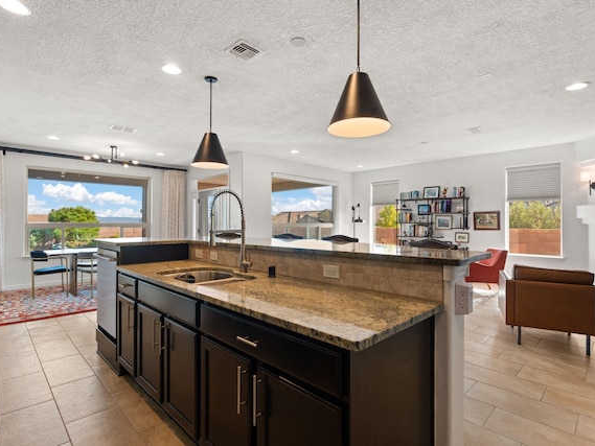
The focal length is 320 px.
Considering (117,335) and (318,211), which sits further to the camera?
(318,211)

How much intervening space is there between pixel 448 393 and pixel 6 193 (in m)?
7.49

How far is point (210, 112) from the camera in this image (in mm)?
3782

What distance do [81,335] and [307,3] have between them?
3.95 metres

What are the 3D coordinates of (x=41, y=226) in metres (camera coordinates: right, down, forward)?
(-5.00, 0.06, 6.28)

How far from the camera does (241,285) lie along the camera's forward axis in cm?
192

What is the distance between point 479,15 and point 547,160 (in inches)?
199

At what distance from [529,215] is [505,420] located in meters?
5.40

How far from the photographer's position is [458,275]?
4.95 ft

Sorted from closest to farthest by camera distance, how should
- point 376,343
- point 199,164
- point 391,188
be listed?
1. point 376,343
2. point 199,164
3. point 391,188

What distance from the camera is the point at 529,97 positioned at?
11.8 feet

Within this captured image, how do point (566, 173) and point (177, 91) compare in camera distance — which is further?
point (566, 173)

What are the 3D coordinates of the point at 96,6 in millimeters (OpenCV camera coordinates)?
(-1304, -1405, 2091)

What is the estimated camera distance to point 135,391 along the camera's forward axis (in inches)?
96.5

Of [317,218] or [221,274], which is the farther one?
[317,218]

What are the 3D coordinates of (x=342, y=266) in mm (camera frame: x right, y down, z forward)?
(262, 257, 1895)

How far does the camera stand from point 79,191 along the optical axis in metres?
6.81

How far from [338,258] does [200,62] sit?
2.13 metres

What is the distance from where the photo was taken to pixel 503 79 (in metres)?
3.15

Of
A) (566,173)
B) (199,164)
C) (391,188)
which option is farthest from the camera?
(391,188)

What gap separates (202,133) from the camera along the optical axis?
16.5 ft

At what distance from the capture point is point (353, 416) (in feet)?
3.54

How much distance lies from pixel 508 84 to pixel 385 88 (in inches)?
47.6
